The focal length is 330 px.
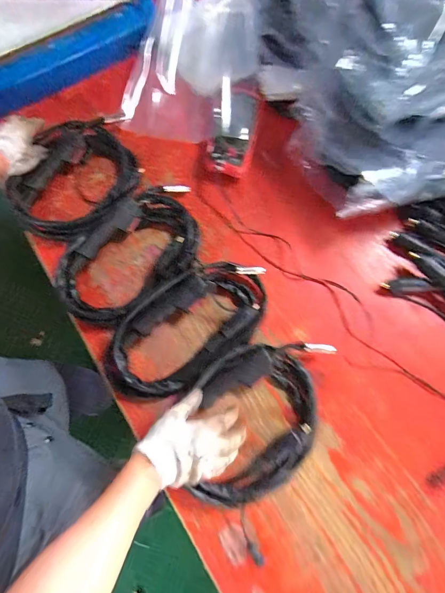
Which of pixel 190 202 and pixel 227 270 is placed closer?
pixel 227 270

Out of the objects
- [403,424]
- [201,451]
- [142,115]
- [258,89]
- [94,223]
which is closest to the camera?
[201,451]

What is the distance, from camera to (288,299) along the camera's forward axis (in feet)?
2.23

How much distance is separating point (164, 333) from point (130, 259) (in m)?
0.17

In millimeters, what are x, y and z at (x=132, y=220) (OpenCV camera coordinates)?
(-186, -158, 685)

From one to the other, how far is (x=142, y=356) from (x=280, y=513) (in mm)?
375

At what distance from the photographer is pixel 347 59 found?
1.884 feet

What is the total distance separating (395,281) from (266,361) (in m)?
0.32

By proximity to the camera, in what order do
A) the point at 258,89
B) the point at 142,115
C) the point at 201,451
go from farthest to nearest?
the point at 142,115, the point at 258,89, the point at 201,451

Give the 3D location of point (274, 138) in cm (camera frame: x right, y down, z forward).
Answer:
(11.8, -35.8, 74.8)

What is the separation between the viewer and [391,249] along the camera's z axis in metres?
0.71

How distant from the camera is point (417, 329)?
0.68 m

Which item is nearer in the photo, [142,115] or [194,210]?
[194,210]

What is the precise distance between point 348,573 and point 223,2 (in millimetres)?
1188

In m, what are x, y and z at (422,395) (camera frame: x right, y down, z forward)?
(0.385, 0.190, 0.635)

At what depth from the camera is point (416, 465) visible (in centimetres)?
59.9

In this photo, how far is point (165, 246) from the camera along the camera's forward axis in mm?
686

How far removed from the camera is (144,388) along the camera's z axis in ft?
1.95

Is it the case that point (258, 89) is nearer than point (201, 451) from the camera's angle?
No

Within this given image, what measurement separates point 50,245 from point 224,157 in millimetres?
407

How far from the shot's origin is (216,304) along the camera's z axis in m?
0.65

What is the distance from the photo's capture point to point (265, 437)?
61.7 centimetres

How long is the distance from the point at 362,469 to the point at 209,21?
1.03m
